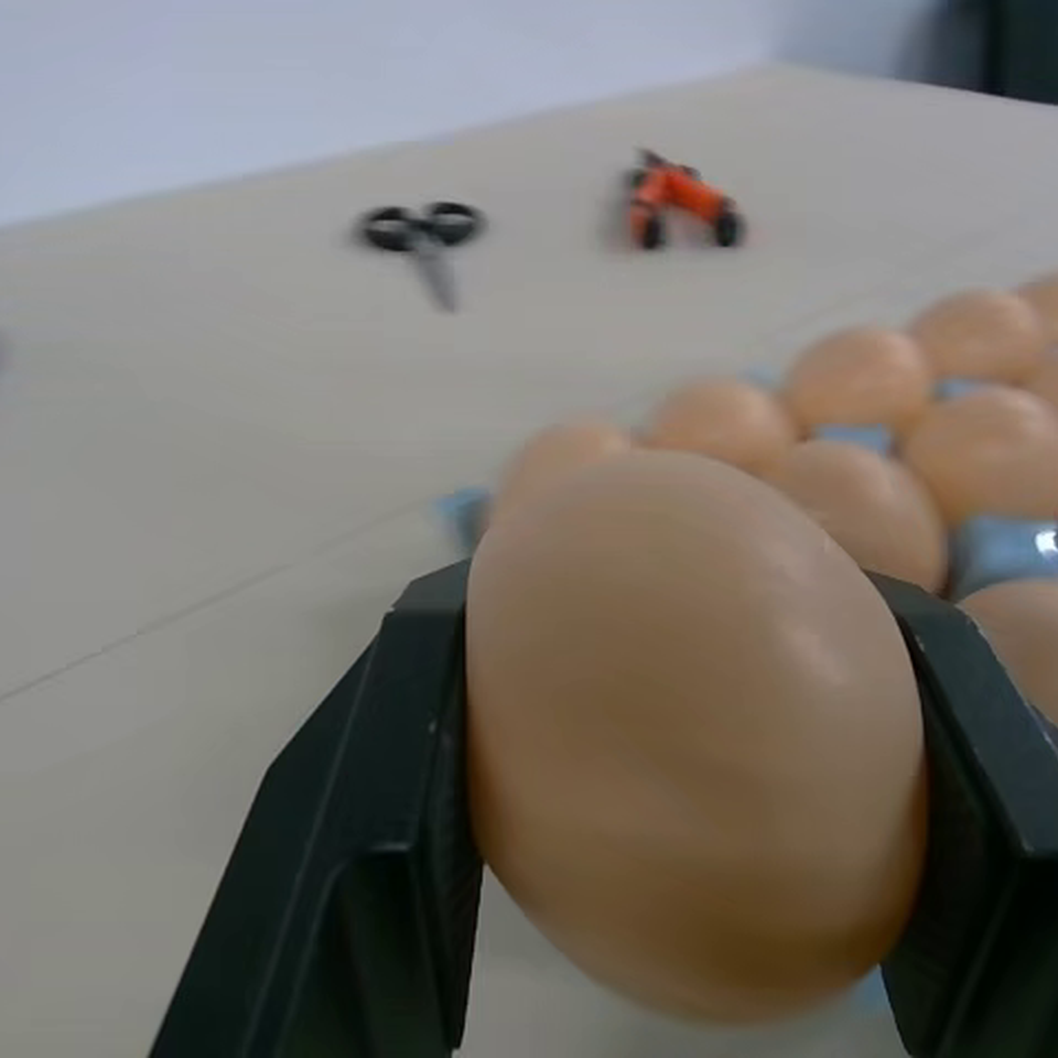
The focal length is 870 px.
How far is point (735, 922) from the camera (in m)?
0.06
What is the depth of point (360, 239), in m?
0.43
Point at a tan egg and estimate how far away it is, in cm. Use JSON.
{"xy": [695, 721], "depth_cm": 6.3}
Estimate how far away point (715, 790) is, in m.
0.06
